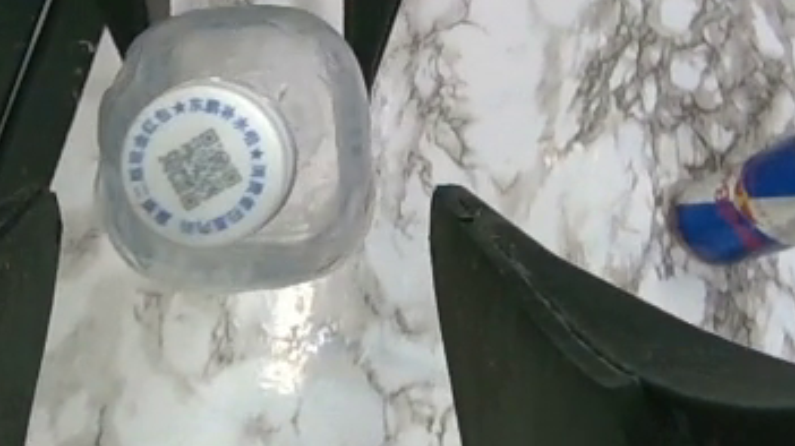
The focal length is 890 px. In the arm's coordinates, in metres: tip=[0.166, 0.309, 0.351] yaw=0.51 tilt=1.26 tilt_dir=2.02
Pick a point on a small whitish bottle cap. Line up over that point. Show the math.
Small whitish bottle cap: pixel (209, 155)
Spot straight below the gripper: (237, 217)
Offset right in the image ~ -0.005 m
Offset up in the image ~ 0.010 m
Image right, in the arm's axes = (cos(yaw), sin(yaw)) = (cos(0.51), sin(0.51)) = (0.873, 0.488)
Image up, in the arm's axes = (-sin(yaw), cos(yaw)) = (-0.488, 0.873)
Move = offset right * image right + offset up * image up = -0.005 * (0.873, 0.488) + 0.010 * (-0.488, 0.873) = (-0.009, 0.006) m
Goal = tip + move = (0.166, 0.309) + (-0.009, 0.006) = (0.157, 0.315) m
Distance to move = sqrt((-0.009)**2 + 0.006**2) = 0.011 m
Already lined up (within 0.02 m)? 0.011 < 0.02, so yes
